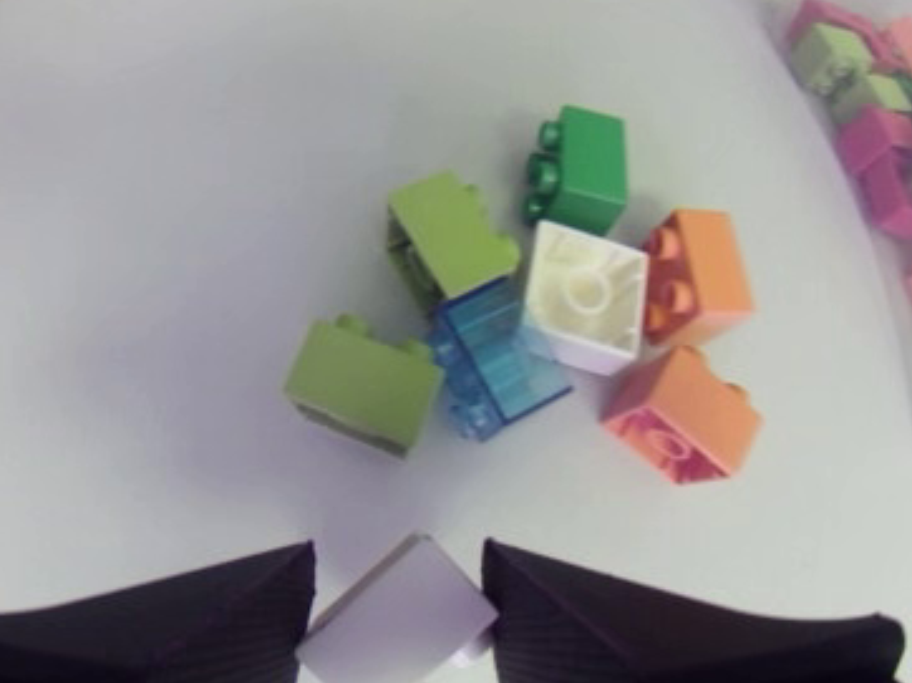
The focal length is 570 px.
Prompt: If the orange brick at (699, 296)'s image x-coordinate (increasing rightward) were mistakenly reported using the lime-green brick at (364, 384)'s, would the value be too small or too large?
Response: too small

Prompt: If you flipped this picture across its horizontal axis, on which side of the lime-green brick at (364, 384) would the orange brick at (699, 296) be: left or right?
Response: right

